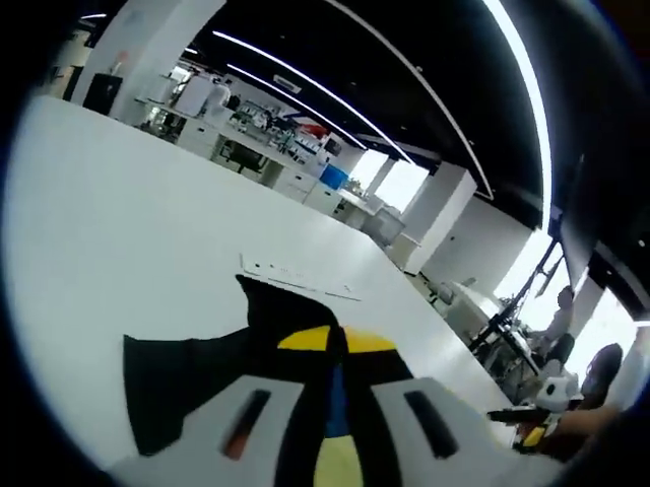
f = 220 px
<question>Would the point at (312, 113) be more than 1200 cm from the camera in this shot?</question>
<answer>No</answer>
